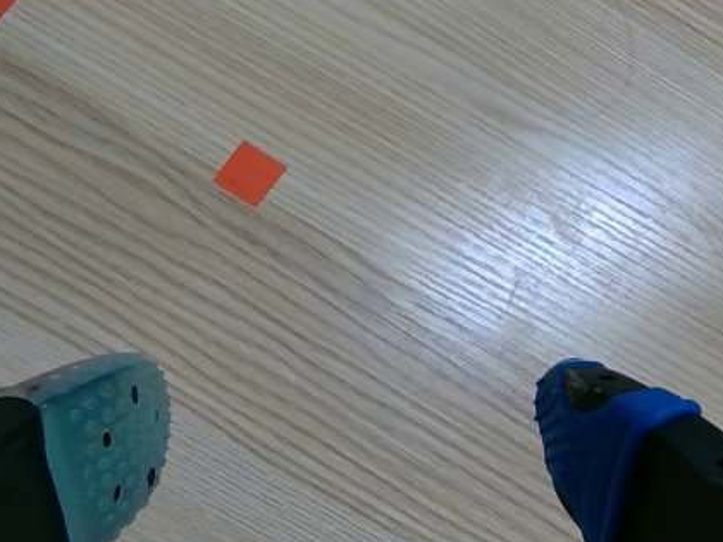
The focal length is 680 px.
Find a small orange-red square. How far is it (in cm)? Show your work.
Location: (250, 174)
Endpoints: (235, 195), (264, 152)
Apparent size = sqrt((264 - 235)^2 + (195 - 152)^2) = 52 px
Real size ≈ 2.0 cm
Distance = focal length * real size / apparent size = 680 * 2.0 / 52 = 26.2 cm
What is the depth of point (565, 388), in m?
0.115
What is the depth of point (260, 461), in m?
0.236
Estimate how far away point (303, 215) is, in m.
0.254
